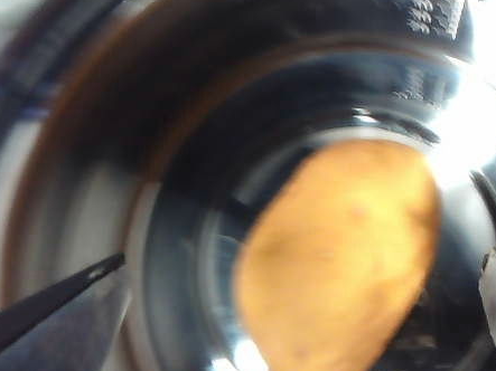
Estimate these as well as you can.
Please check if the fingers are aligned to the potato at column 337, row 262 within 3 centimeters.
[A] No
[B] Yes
[B] Yes
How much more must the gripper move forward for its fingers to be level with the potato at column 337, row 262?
1.7 centimeters
